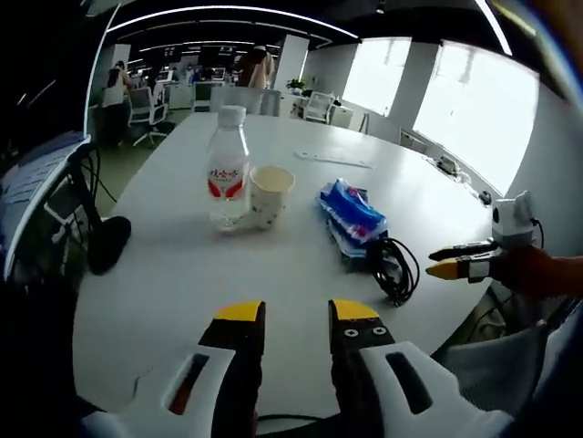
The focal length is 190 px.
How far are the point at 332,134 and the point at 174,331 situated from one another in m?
1.002

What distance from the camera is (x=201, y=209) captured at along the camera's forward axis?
0.299 meters

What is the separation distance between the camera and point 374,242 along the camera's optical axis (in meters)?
0.277

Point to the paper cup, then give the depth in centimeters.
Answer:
(271,194), 24.8 centimeters

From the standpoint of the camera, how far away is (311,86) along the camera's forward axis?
5012 mm

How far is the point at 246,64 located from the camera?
1.950 m

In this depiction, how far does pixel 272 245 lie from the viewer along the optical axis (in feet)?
0.911

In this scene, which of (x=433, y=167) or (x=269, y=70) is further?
(x=269, y=70)

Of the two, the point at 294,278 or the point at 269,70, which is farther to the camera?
the point at 269,70

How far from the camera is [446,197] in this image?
0.706 meters

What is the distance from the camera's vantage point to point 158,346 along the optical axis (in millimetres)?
125

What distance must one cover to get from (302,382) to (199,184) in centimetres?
37.2

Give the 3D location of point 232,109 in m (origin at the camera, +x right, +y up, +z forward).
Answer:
(-0.071, 0.119, 0.179)

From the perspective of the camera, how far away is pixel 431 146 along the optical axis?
2105 millimetres

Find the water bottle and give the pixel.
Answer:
[227, 168]

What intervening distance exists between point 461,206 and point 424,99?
8.294 feet

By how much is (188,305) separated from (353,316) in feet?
0.598

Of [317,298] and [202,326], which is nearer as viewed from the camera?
[202,326]

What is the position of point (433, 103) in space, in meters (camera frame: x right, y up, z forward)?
(2.045, 1.704, 1.961)
